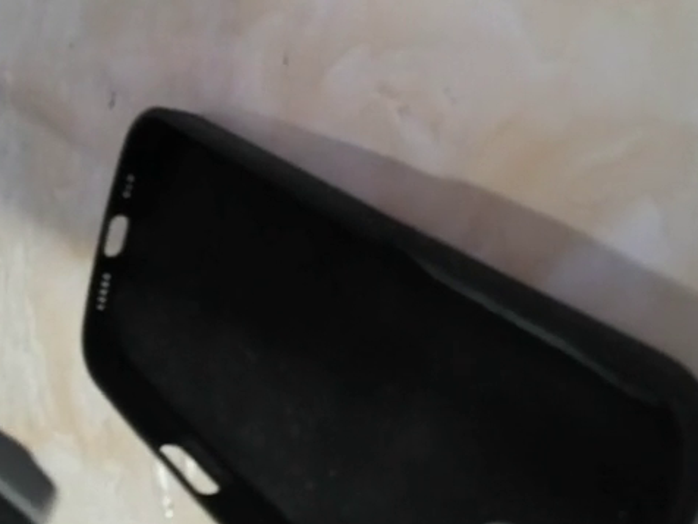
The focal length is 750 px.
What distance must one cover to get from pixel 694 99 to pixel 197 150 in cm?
11.2

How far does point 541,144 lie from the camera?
0.12 metres

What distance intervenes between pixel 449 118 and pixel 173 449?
0.11 metres

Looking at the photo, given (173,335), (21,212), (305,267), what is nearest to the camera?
(305,267)

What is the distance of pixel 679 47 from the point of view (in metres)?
0.10

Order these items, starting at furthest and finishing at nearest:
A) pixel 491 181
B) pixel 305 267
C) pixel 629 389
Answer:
pixel 305 267, pixel 491 181, pixel 629 389

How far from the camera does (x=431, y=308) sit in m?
0.13

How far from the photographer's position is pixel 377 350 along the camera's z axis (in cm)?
13.7

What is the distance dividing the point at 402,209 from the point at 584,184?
37mm

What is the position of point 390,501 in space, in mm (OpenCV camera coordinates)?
(8, 45, 137)

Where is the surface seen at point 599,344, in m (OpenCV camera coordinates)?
(0.038, 0.012, 0.109)

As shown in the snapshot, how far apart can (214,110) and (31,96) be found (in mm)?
110

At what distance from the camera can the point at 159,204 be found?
184mm

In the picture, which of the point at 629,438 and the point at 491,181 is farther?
the point at 491,181

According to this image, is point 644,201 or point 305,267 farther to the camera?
point 305,267

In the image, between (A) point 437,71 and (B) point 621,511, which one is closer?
(B) point 621,511

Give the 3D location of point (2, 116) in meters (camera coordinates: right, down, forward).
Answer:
(-0.132, -0.054, 0.267)

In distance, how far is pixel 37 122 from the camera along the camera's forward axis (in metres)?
0.24

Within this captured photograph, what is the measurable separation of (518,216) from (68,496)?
0.603 feet

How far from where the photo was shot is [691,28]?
10.2 centimetres

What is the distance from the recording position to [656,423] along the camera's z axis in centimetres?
10.2

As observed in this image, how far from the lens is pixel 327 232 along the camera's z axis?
14.5 centimetres

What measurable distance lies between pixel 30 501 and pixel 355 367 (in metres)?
0.06
